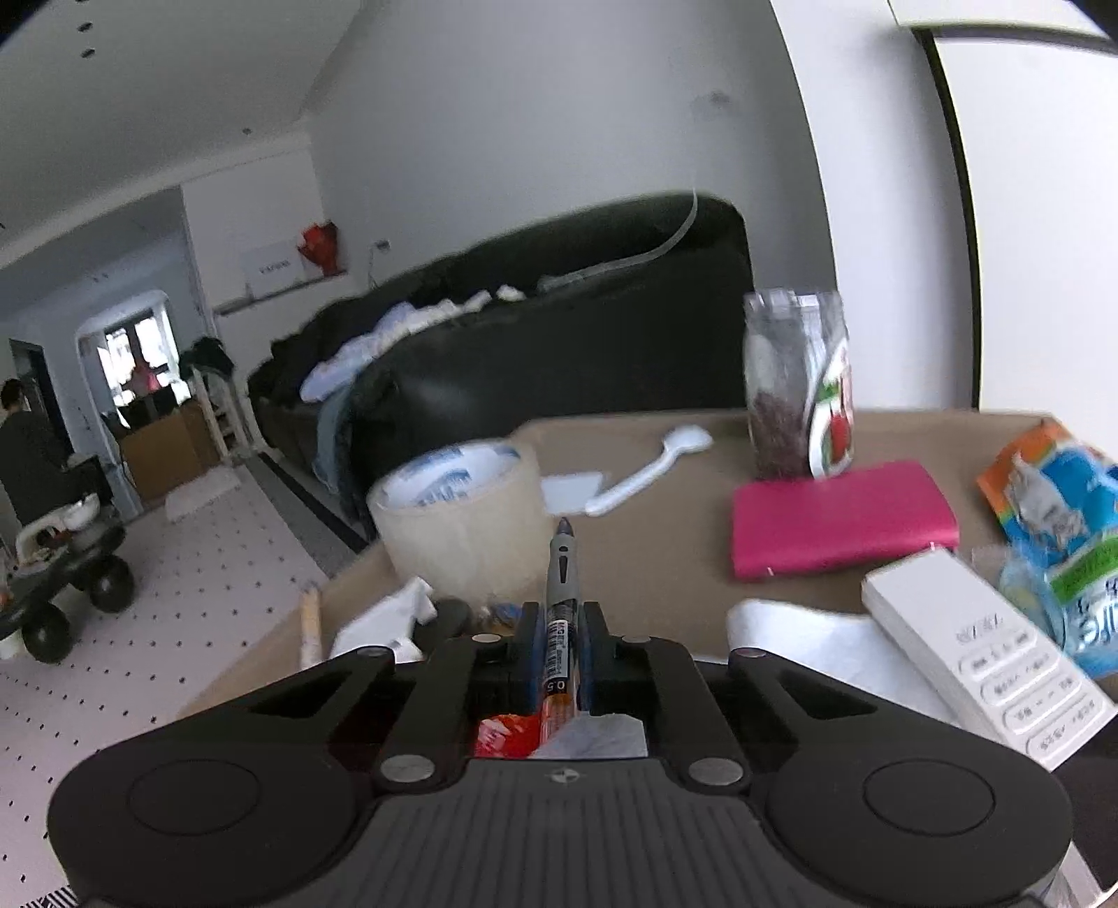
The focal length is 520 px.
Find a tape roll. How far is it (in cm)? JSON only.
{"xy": [460, 518], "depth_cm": 24.5}
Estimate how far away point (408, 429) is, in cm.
73.7
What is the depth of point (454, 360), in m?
0.76
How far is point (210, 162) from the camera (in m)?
2.64
